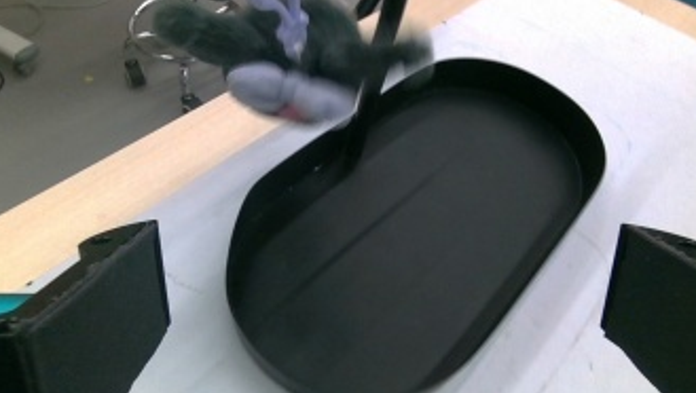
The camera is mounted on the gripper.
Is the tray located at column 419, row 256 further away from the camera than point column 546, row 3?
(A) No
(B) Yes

A

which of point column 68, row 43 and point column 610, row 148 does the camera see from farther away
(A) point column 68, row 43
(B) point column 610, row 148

A

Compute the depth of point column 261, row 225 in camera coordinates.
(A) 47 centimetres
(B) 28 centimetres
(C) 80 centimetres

B

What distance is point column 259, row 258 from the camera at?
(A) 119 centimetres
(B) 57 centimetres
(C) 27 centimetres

C

